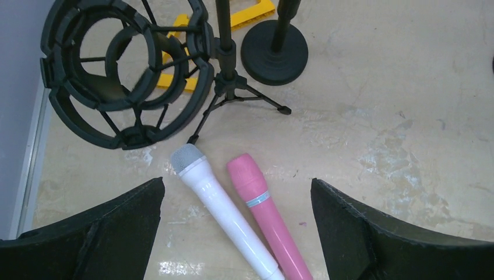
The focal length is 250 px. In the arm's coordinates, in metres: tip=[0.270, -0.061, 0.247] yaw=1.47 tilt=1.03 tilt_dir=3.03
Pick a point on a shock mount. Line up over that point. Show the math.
Shock mount: at (125, 76)
Spot straight below the gripper: (239, 187)
Offset right in the picture ≈ -0.183 m
Offset up in the picture ≈ 0.172 m
Picture right, in the arm's axes = (cos(yaw), sin(yaw)) = (cos(1.47), sin(1.47)) = (0.101, 0.995)
Picture up, in the arm's axes = (-sin(yaw), cos(yaw)) = (-0.995, 0.101)
Move = offset right · picture right + offset up · picture up = -0.183 · (0.101, 0.995) + 0.172 · (-0.995, 0.101) = (-0.190, -0.165) m
New position = tip + move = (0.270, -0.061) + (-0.190, -0.165) = (0.080, -0.226) m
Distance to move = √((-0.190)² + (-0.165)²) = 0.252 m
Lined up before moving (within 0.02 m)? 0.252 ≥ 0.02, so no
